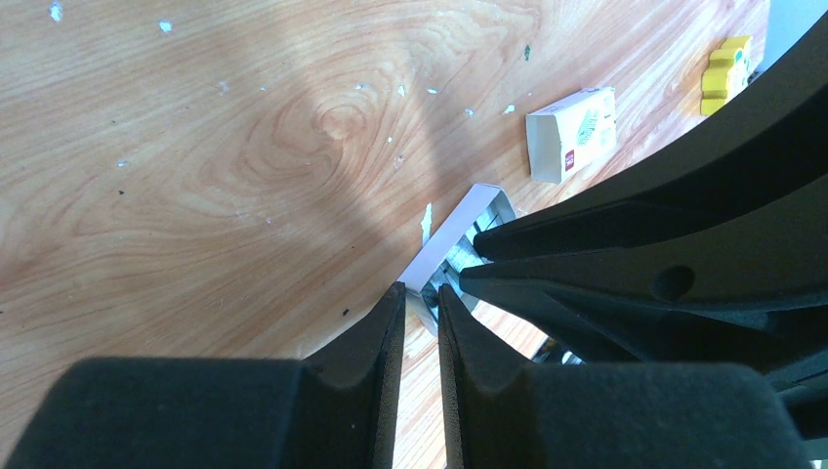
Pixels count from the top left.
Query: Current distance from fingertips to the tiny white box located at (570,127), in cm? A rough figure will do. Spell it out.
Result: Ten centimetres
